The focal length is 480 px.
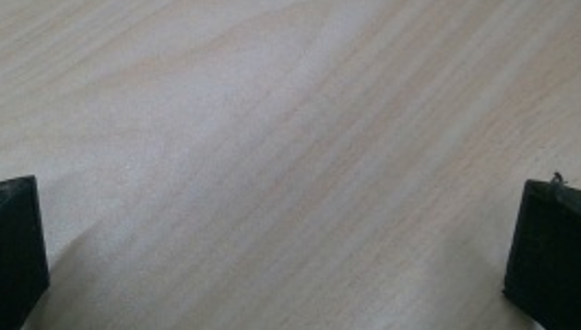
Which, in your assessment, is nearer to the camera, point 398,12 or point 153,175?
point 153,175

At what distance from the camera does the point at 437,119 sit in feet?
0.393

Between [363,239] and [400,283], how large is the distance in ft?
0.038

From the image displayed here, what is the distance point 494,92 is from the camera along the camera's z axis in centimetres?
12.5

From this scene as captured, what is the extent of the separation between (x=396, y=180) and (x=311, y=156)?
20 mm

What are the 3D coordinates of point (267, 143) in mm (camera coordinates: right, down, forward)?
(-6, -5, 113)

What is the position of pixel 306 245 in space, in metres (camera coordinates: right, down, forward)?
(0.003, 0.017, 0.103)

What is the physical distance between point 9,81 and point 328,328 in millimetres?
98

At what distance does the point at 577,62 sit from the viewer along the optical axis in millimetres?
131

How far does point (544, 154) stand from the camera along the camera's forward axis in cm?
11.8

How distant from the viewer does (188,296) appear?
0.096 m

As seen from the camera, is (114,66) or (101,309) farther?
(114,66)

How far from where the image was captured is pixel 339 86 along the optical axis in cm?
12.2

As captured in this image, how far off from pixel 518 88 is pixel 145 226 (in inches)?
3.83

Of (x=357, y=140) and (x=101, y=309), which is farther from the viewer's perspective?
(x=357, y=140)

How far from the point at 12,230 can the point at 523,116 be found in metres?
0.115

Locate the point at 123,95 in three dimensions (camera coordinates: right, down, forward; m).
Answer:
(-0.042, -0.018, 0.115)

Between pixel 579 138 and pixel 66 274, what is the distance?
0.122 m

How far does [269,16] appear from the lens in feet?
0.427

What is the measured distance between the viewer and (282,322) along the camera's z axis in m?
0.095

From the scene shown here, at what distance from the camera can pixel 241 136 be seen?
0.113 m
